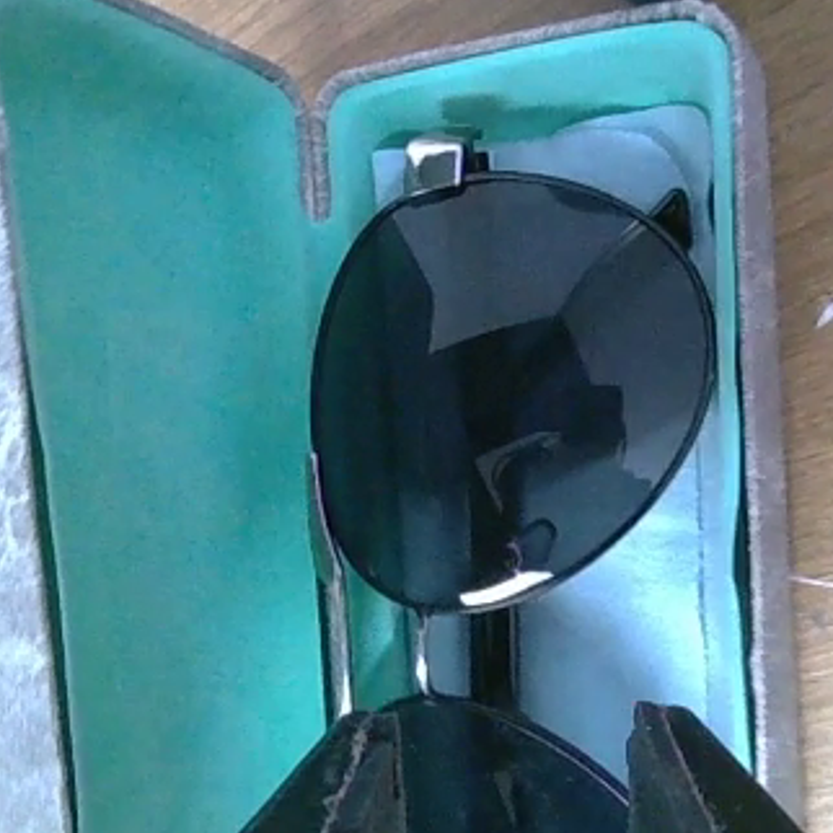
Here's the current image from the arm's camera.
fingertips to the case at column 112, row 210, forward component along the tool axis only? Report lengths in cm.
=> Approximately 4.1 cm.
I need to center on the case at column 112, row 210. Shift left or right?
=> I'd say left.
